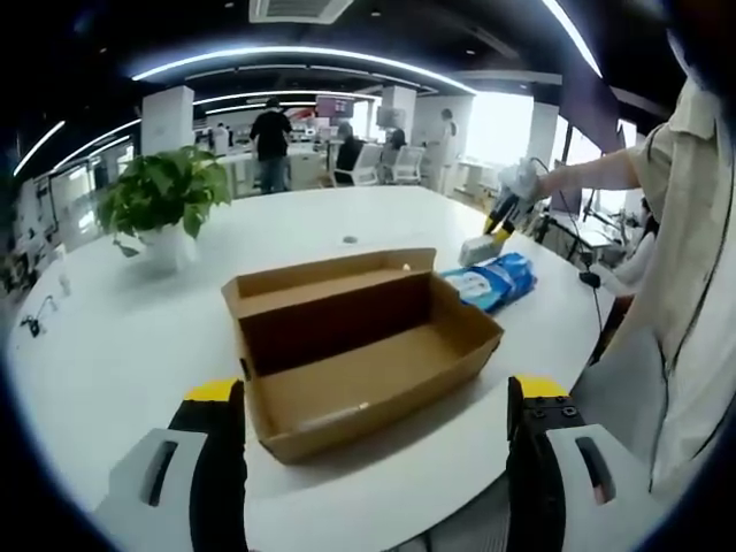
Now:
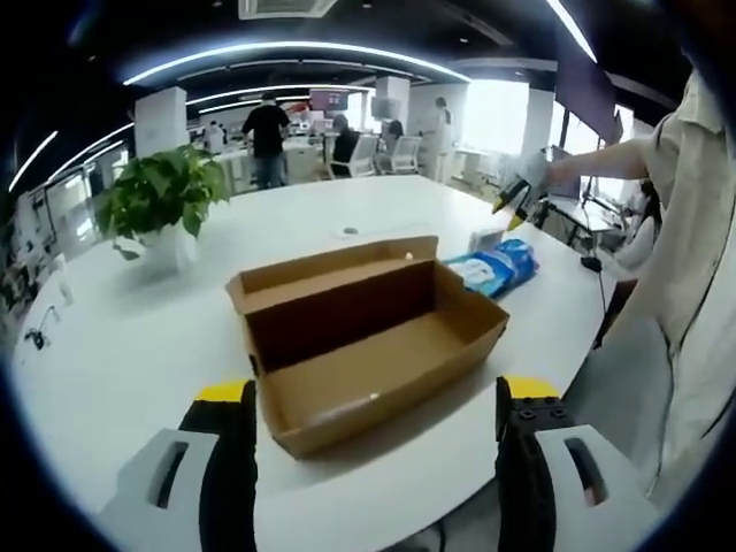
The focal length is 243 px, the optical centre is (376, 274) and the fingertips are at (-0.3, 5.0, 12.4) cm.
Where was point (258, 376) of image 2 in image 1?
[249, 380]
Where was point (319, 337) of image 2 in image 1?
[312, 344]
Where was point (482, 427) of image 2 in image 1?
[473, 438]
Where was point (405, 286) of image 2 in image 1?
[401, 297]
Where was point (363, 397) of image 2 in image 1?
[353, 406]
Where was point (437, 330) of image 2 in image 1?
[432, 342]
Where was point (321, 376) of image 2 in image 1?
[313, 383]
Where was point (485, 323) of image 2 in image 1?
[480, 337]
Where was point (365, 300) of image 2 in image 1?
[360, 310]
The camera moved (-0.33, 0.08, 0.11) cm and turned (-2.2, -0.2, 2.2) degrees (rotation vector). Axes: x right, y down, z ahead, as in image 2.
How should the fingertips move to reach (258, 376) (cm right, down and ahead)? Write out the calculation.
Match in image 1: (249, 380)
Lens distortion: too large to triangulate
Depth by eye: about 20.0 cm
Right of the camera: about -11.5 cm
Down from the camera: about 9.9 cm
From the fingertips = (right, down, depth) - fingertips = (-11.5, 9.9, 20.0) - (-0.3, 5.0, 12.4) = (-11.2, 4.9, 7.6) cm
Between the fingers? no
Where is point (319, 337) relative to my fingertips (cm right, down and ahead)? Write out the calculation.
Match in image 1: (312, 344)
Lens distortion: small
Without the rotation = (312, 344) rotated by (2.2, 0.2, -2.2) degrees = (316, 336)
Disparity in x = 316 - 319 = -3 px, too small to triangulate
Depth by eye: about 31.8 cm
Right of the camera: about -7.9 cm
Down from the camera: about 8.7 cm
From the fingertips = (right, down, depth) - fingertips = (-7.9, 8.7, 31.8) - (-0.3, 5.0, 12.4) = (-7.6, 3.7, 19.4) cm
Between the fingers? no
